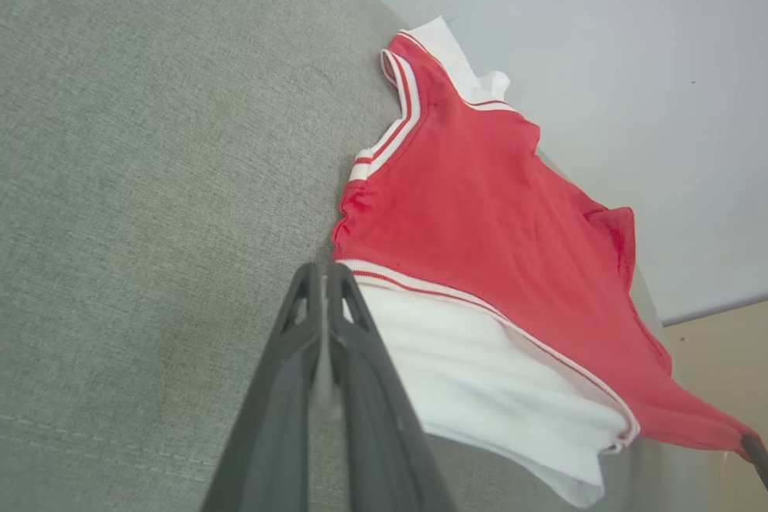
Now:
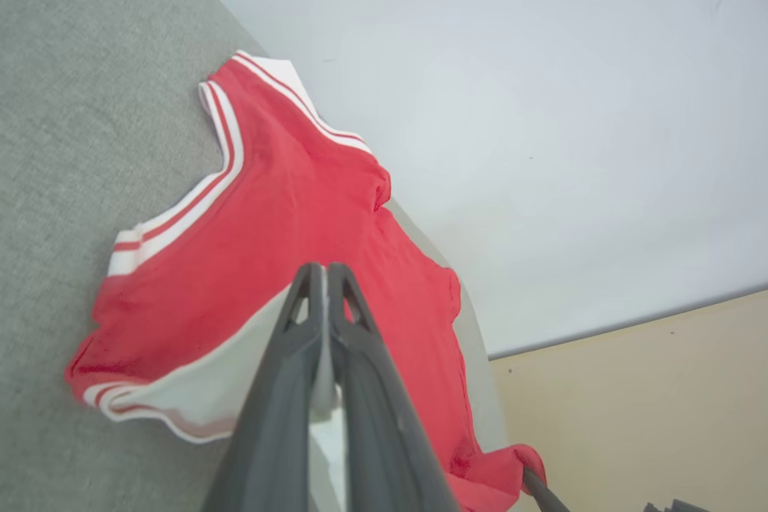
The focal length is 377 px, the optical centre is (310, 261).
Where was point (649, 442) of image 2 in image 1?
out of view
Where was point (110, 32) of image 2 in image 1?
[309, 14]
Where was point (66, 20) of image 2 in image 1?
[284, 9]
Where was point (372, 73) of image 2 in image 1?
[510, 16]
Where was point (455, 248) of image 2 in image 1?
[617, 194]
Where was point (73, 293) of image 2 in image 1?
[327, 189]
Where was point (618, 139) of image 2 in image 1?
out of view
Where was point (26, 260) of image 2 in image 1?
[300, 166]
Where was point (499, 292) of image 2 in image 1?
[677, 243]
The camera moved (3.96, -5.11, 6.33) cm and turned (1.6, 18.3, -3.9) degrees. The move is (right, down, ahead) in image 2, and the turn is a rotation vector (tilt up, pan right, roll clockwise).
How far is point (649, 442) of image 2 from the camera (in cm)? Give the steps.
Match in image 1: out of view, so can't triangulate
Depth by eye ≈ 96.3 cm
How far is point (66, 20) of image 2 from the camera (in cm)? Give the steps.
Match in image 1: (284, 9)
Lens distortion: too large to triangulate
Depth by eye ≈ 19.6 cm
